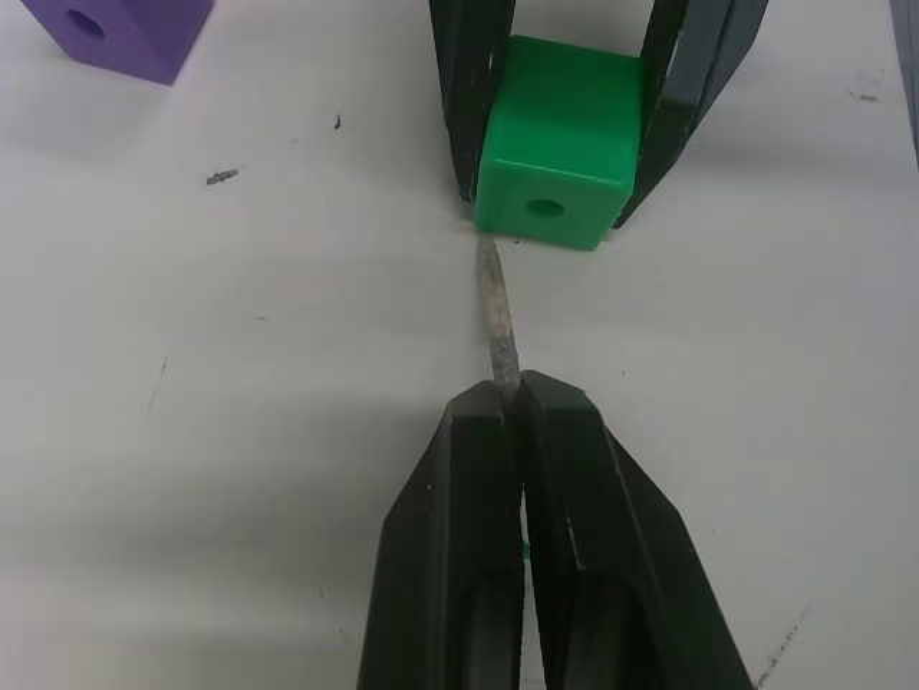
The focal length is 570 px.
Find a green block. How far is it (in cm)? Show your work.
Pixel: (560, 151)
Edges: (544, 240), (579, 48)
Apparent span = √((579 - 544)² + (240 - 48)²) = 195 px
Physical span ≈ 3.7 cm
Distance = focal length × physical span / apparent span = 570 × 3.7 / 195 = 10.8 cm
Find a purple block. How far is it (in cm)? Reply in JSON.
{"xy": [141, 39], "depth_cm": 12.8}
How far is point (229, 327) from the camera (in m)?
0.118
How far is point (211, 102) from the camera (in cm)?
13.8
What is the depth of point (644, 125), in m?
0.102
